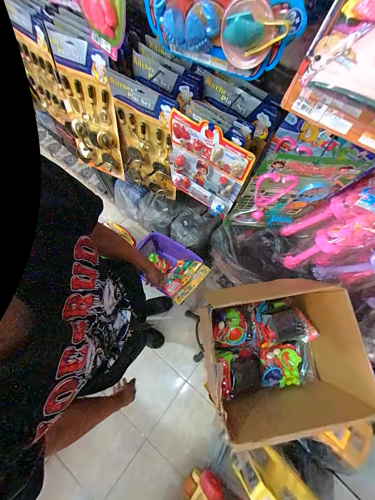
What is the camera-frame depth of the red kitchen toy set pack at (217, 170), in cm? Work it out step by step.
Edges: (169, 118), (254, 162)
Real size across the view ≈ 36.1 cm
Size in the image = √((254 - 169)² + (162 - 118)²) = 96 px
Focal length ≈ 200 px
Depth = focal length · real size / size in the image = 200 · 36.1 / 96 = 75.2 cm
